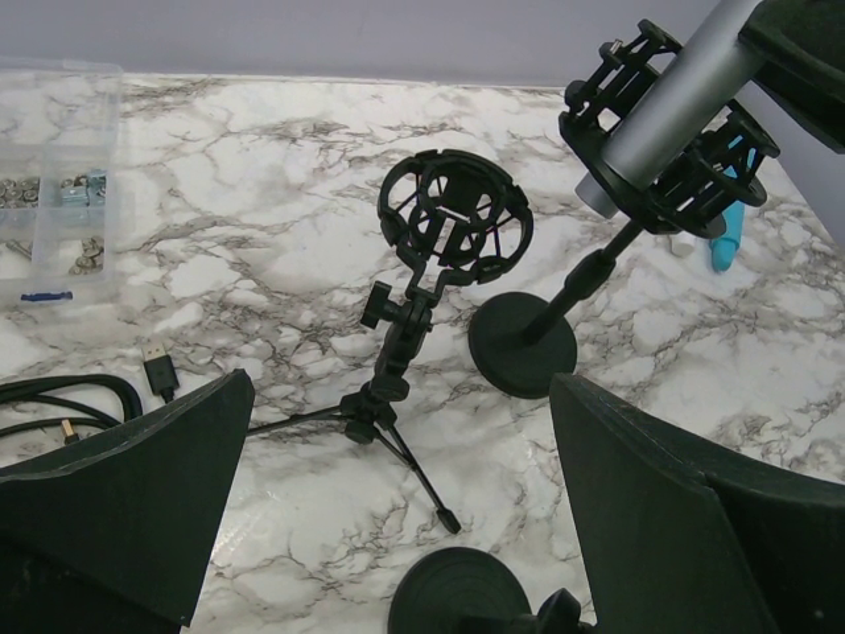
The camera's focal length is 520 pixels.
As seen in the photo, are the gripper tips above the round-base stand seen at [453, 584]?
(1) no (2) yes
2
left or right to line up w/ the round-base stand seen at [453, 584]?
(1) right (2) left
1
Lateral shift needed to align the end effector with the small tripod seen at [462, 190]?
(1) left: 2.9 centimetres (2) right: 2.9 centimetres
2
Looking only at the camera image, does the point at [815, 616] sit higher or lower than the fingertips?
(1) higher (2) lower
2
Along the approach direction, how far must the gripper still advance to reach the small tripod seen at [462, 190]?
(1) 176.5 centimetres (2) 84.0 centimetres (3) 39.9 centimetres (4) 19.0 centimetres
4
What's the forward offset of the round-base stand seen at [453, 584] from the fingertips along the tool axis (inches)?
0.6 inches
